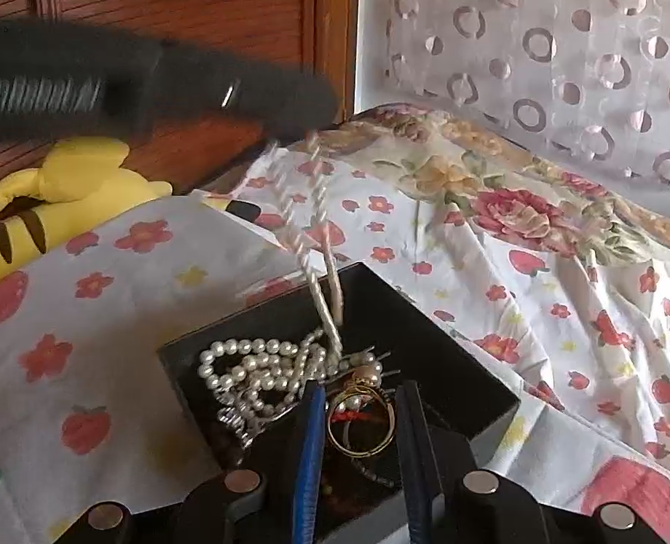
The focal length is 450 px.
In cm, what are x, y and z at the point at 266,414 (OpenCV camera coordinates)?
(-3.6, 7.3, 22.2)

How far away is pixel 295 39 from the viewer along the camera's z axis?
1100mm

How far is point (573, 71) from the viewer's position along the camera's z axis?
1.501 metres

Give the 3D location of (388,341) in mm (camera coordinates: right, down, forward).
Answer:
(30, 39, 247)

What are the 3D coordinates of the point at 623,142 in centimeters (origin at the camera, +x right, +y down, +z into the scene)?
(117.0, -54.5, 150.8)

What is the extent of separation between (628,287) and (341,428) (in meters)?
0.745

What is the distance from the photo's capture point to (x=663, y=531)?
0.551 ft

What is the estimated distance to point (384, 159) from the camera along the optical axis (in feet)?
3.456

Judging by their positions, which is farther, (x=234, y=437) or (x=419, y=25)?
(x=419, y=25)

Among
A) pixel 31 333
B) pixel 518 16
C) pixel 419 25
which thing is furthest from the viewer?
pixel 419 25

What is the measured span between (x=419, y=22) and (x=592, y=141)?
940 mm

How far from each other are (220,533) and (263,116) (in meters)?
0.106

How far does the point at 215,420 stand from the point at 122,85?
0.609ft

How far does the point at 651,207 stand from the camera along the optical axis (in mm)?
1548

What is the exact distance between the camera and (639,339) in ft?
2.031

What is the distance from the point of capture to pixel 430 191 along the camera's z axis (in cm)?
97.9

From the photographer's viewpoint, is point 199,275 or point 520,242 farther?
point 520,242

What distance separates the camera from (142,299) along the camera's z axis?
12.74 inches

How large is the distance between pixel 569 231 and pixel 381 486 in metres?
0.877

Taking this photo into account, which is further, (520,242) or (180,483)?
(520,242)

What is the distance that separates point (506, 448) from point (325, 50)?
48.49 inches

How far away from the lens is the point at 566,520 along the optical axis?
6.5 centimetres

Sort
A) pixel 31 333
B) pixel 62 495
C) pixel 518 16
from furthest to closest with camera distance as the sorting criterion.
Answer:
pixel 518 16
pixel 31 333
pixel 62 495
